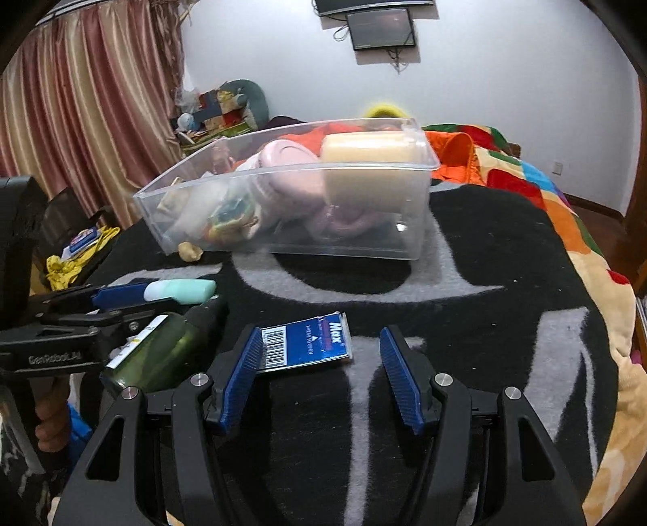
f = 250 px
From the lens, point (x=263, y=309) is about 15.4 centimeters away.
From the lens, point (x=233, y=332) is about 14.2 centimeters away.
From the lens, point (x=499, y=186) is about 41.2 centimeters away.
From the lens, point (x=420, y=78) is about 113.0 centimeters away.
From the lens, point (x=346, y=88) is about 135.2 centimeters away.
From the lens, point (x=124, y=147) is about 120.7 centimeters away.
